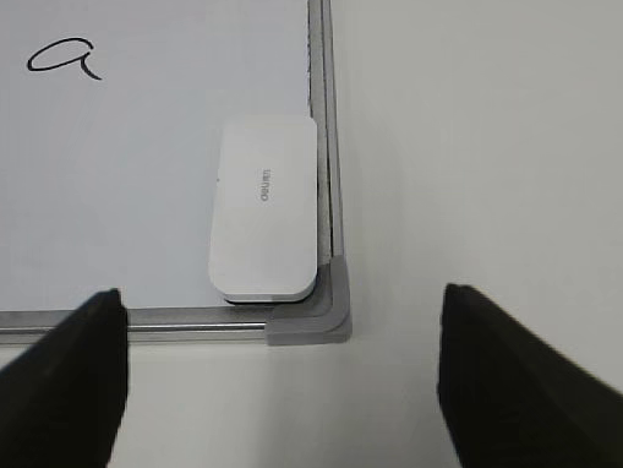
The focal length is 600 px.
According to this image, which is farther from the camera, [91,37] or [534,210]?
[91,37]

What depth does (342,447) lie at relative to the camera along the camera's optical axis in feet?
1.068

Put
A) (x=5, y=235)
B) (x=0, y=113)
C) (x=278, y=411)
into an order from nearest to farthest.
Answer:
(x=278, y=411)
(x=5, y=235)
(x=0, y=113)

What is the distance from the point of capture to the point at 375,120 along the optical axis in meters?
0.448

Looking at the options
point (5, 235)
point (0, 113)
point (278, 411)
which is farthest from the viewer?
point (0, 113)

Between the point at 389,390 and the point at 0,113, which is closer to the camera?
the point at 389,390

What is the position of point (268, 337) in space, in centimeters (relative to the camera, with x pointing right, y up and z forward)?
(-2.5, -6.0, 35.4)

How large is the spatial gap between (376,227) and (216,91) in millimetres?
173

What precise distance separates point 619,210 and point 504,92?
0.396ft

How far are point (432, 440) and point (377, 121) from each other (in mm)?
227

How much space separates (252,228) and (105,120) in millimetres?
177

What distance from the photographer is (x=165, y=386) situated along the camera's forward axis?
345 mm

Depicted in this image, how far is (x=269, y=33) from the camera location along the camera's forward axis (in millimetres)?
499

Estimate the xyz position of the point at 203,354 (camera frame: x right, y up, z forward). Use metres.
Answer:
(-0.063, -0.071, 0.355)

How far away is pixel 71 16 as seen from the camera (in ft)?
1.707

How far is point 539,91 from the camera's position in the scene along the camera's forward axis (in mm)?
457

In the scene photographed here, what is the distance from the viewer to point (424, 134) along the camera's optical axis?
43.9 cm

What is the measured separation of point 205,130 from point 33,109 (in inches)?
5.52

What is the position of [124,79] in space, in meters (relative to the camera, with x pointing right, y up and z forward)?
(-0.151, 0.125, 0.476)

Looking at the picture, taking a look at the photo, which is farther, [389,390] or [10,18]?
[10,18]

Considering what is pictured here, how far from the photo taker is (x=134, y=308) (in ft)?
1.200

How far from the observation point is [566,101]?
45.1 cm

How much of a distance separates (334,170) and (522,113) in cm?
14.7
